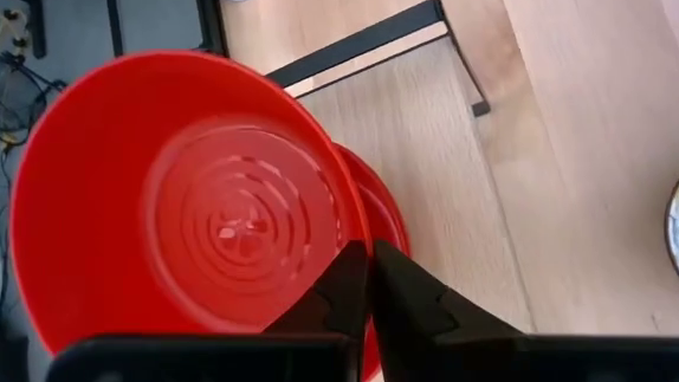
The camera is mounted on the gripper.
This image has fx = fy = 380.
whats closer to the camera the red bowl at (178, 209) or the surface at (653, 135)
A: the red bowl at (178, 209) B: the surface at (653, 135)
A
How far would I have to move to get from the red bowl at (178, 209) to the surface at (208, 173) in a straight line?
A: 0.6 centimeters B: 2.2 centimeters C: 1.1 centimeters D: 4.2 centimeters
B
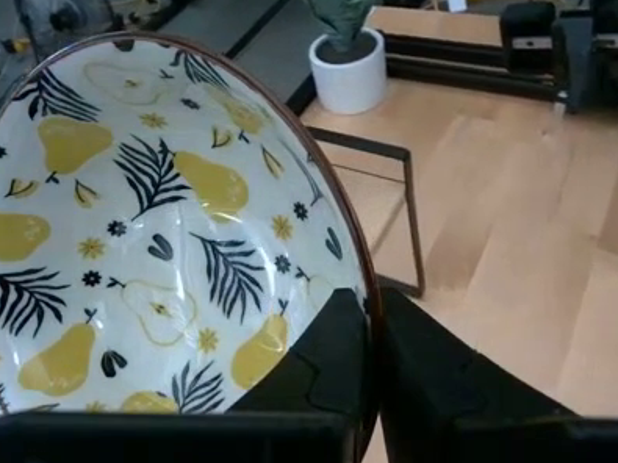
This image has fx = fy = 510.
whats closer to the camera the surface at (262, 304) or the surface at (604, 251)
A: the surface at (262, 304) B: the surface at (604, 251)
A
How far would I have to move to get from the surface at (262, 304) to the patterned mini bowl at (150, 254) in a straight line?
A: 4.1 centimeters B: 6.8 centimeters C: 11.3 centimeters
A
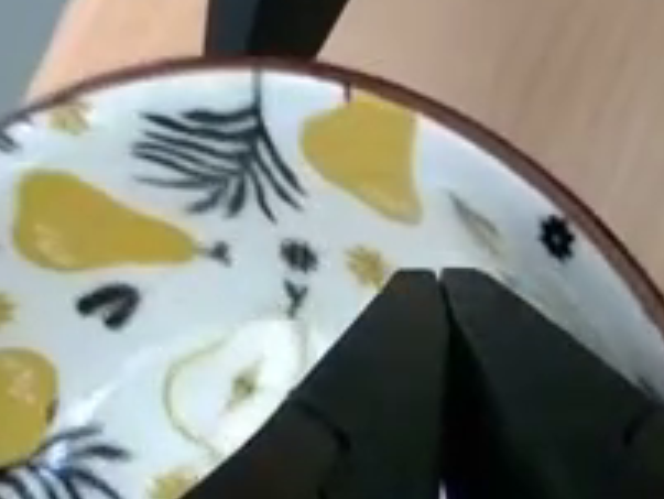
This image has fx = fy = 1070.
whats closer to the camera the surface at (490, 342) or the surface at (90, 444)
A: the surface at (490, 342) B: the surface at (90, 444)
A
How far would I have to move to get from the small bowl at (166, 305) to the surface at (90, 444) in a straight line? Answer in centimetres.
2.3 centimeters
